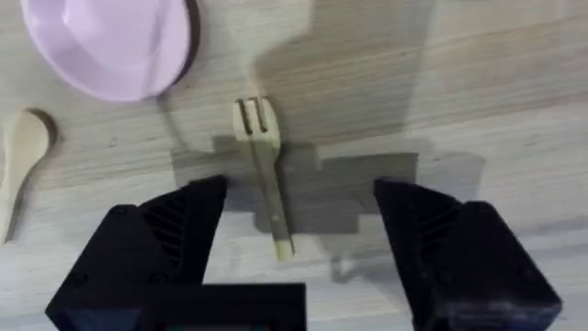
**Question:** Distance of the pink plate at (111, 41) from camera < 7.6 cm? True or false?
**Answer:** false

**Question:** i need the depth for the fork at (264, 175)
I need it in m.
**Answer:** about 0.204 m

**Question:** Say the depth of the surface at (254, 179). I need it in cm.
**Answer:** about 20.7 cm

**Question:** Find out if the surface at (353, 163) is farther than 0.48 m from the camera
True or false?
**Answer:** false

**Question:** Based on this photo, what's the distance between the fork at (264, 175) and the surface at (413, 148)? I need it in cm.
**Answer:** about 9.0 cm

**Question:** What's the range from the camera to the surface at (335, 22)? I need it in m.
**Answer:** about 0.168 m

